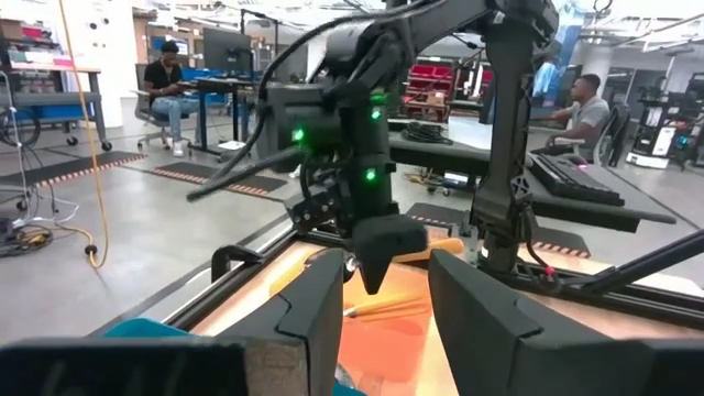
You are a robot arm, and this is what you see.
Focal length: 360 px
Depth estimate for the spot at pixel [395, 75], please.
approx. 0.329 m
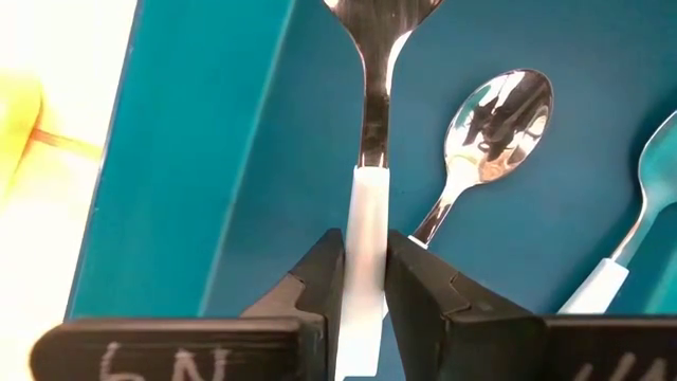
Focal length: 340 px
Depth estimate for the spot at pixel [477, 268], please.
approx. 0.133 m
